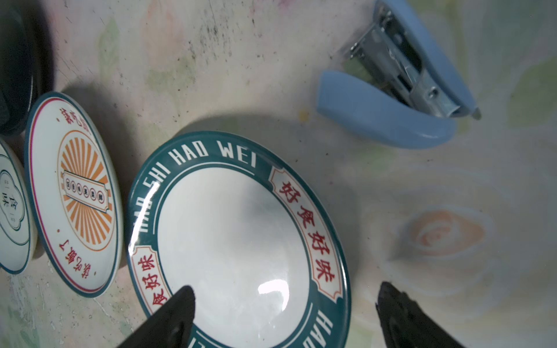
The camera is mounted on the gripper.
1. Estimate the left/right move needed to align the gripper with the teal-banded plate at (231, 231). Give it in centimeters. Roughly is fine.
Left by 4 centimeters
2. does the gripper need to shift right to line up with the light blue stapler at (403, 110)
Yep
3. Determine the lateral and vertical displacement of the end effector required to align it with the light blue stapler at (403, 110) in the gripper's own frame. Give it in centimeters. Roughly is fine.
Right by 5 centimeters, up by 8 centimeters
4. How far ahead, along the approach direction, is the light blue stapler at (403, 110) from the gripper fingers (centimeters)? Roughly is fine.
2 centimeters
